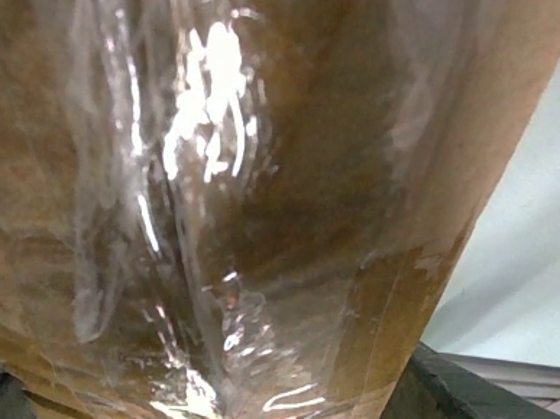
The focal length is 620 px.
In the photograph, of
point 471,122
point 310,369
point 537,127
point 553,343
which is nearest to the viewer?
point 471,122

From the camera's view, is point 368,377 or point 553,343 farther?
point 553,343

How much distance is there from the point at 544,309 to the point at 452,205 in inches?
21.04

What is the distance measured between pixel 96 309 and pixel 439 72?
0.142 feet

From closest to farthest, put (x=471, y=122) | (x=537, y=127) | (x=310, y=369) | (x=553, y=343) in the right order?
(x=471, y=122), (x=310, y=369), (x=537, y=127), (x=553, y=343)

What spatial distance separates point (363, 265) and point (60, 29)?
3.9cm

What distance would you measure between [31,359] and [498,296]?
1.563 ft

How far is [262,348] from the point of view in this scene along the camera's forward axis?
0.076 meters

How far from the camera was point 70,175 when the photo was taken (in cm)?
5.5

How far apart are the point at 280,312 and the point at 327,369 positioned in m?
0.018

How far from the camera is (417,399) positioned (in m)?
0.099

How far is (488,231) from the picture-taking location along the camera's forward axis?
1.396 ft

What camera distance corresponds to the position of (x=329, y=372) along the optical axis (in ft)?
0.279

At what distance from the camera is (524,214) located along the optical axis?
421mm

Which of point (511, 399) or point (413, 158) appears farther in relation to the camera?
point (511, 399)

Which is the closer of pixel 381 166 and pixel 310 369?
pixel 381 166

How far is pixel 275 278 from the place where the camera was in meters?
0.067

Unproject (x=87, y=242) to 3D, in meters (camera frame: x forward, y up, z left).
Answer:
(0.060, -0.003, 0.019)

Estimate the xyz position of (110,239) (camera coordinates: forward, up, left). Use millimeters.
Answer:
(60, -3, 17)

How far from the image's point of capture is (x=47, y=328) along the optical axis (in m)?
0.071

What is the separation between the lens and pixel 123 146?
53 millimetres

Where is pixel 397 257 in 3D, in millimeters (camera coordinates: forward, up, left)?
(68, -5, -13)

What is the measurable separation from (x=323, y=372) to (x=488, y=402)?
0.026 m
